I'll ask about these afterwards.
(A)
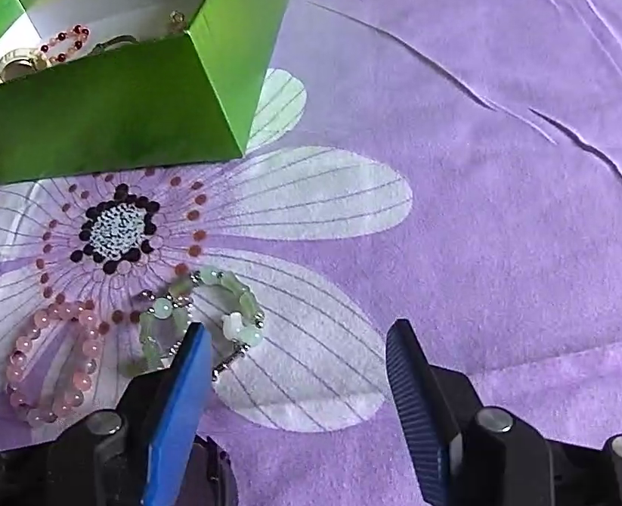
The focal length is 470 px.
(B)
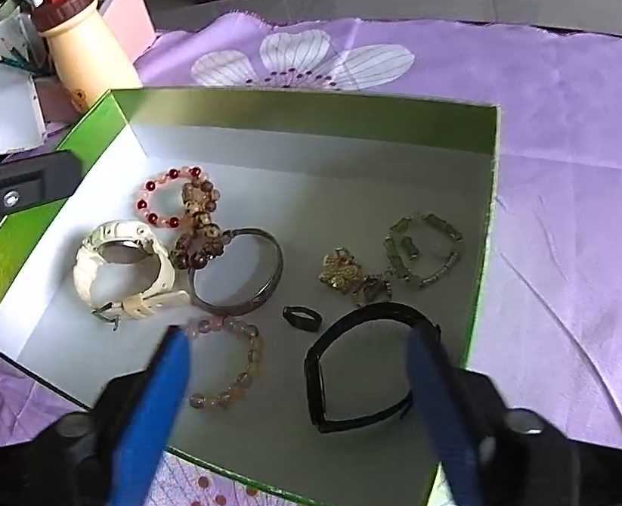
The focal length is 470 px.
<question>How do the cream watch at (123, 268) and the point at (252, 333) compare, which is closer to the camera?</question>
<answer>The point at (252, 333) is closer to the camera.</answer>
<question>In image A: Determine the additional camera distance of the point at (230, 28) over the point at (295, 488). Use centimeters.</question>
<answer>Close to 5.9 cm.</answer>
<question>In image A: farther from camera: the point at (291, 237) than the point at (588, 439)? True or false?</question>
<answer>true</answer>
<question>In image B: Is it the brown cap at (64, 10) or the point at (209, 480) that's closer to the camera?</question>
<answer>The point at (209, 480), it seems.</answer>
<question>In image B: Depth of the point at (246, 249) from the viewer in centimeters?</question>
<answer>That's 28.9 cm.</answer>
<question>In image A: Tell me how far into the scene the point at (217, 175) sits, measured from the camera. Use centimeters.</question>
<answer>I'd estimate 21.8 cm.</answer>
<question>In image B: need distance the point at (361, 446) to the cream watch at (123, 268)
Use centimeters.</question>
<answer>About 19.2 cm apart.</answer>
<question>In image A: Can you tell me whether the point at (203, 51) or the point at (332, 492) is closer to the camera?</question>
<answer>It looks like the point at (332, 492) is nearer.</answer>
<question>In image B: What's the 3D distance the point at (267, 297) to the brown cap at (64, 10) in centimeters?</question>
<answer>Best guess: 28.3 cm.</answer>
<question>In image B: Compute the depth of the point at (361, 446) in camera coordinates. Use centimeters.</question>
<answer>Estimated at 20.7 cm.</answer>
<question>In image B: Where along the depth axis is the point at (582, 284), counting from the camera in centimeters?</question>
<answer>The depth is 23.2 cm.</answer>
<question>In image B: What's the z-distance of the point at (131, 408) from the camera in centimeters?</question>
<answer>Roughly 8.2 cm from the viewpoint.</answer>
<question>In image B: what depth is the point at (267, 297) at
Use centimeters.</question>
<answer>About 26.5 cm.</answer>
